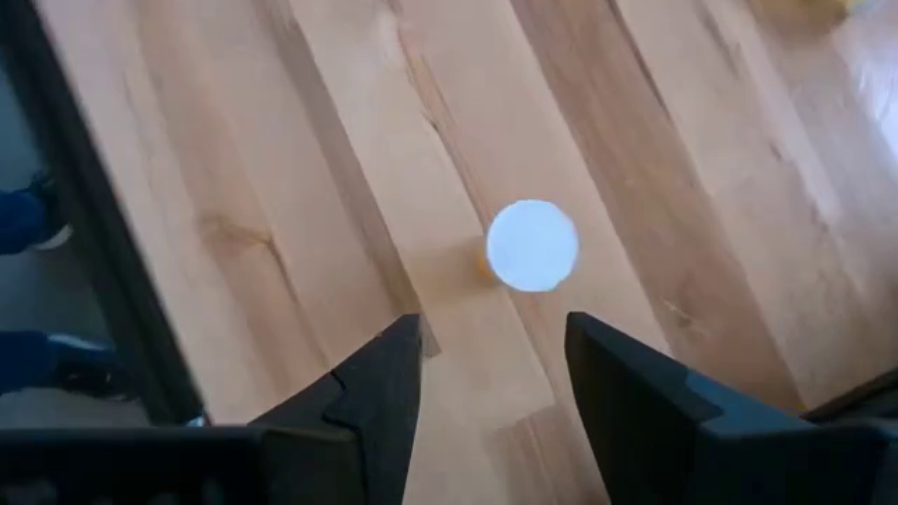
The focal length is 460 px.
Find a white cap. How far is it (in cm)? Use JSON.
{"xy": [531, 233], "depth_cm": 13.5}
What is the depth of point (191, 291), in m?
0.187
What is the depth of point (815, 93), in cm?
20.6
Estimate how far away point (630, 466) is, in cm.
7.6
